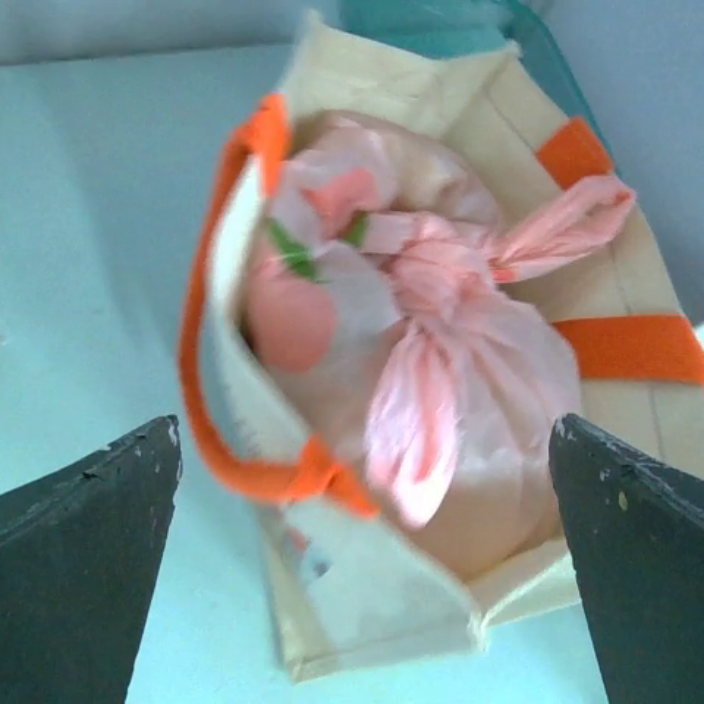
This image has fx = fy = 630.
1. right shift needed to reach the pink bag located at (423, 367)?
Yep
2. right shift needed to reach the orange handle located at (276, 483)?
Nope
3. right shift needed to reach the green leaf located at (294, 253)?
Nope
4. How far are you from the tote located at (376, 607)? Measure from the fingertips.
18.1 cm from the fingertips.
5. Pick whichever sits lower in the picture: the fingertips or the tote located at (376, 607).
In the picture, the tote located at (376, 607) appears lower than the fingertips.
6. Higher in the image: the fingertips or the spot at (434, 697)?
In the image, the fingertips appear higher than the spot at (434, 697).
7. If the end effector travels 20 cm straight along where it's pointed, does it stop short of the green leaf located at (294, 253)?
Nope
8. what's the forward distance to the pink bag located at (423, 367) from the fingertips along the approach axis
The pink bag located at (423, 367): 8.8 cm.
